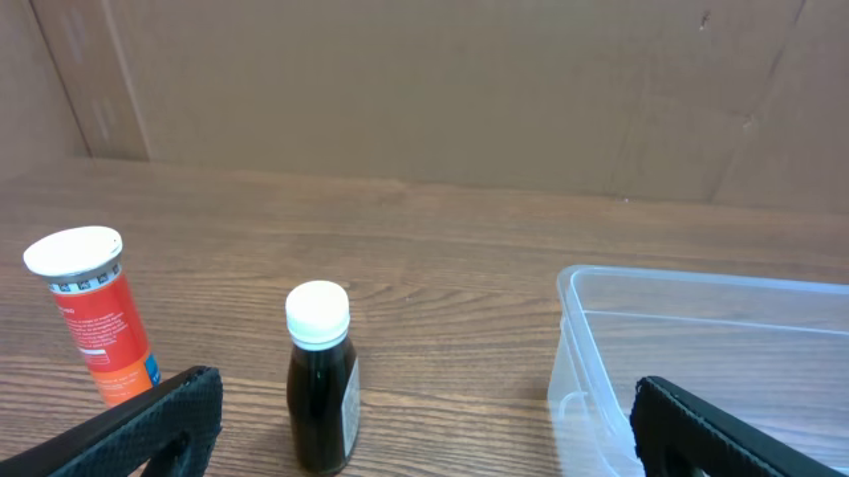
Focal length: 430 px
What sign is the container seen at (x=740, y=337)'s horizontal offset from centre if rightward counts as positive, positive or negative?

positive

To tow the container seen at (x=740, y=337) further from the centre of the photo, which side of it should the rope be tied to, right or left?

right

